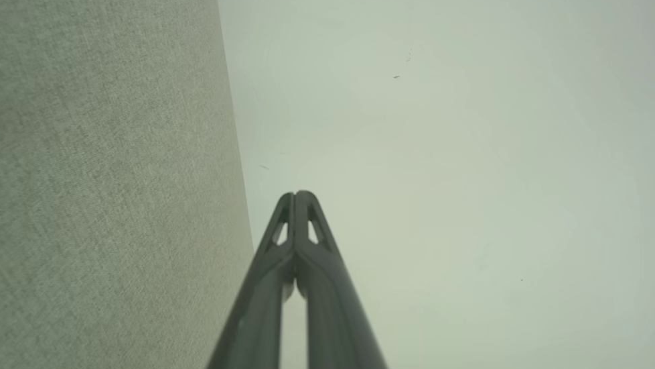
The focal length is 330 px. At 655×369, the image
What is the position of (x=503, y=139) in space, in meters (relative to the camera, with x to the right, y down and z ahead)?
(0.295, -0.076, 0.577)

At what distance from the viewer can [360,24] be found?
0.51 m

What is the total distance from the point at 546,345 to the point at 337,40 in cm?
81.0

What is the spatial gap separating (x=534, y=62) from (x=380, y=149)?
26.5cm

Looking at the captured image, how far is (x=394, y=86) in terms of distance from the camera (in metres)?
0.54

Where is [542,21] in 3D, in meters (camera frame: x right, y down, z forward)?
(0.315, -0.240, 0.505)

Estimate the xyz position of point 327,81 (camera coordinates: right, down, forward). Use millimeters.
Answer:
(-1, -169, 536)

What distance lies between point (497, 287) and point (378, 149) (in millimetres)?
405

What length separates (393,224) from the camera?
0.63 meters

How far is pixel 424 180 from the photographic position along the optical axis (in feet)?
1.97

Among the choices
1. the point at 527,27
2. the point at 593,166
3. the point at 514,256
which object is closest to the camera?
the point at 527,27

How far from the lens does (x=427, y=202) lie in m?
0.62

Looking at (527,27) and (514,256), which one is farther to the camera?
(514,256)

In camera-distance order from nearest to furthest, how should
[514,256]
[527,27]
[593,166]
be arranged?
[527,27], [593,166], [514,256]

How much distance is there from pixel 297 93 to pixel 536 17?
0.37 metres

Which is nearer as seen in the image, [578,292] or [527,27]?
[527,27]

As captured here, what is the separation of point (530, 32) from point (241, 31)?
44.1 cm

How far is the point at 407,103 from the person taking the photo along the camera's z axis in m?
0.55

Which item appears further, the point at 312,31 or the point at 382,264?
the point at 382,264

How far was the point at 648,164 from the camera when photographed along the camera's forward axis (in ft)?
1.94

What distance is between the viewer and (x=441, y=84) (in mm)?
541

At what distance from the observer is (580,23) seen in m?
0.50

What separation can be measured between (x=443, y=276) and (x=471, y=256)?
2.66 inches
